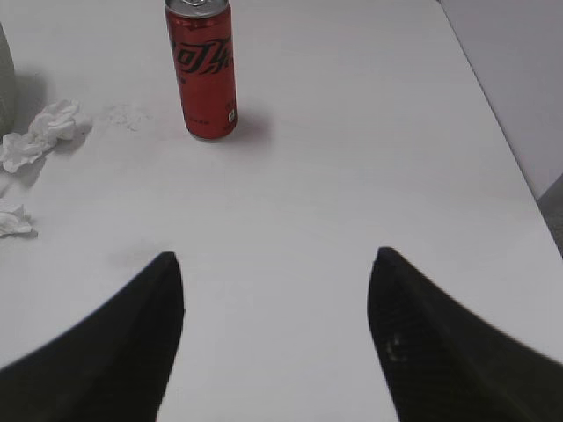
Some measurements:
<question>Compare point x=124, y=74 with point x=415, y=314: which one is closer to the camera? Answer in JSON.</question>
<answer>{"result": "point x=415, y=314"}</answer>
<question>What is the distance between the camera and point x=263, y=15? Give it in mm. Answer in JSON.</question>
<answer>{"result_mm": 649}</answer>
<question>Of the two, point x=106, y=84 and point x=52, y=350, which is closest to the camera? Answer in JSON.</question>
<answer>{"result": "point x=52, y=350"}</answer>
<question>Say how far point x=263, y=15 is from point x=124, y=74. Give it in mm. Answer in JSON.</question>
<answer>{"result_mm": 230}</answer>
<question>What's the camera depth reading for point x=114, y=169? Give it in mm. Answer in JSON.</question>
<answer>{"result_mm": 447}</answer>
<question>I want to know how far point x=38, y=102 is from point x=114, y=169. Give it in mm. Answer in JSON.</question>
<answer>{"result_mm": 149}</answer>
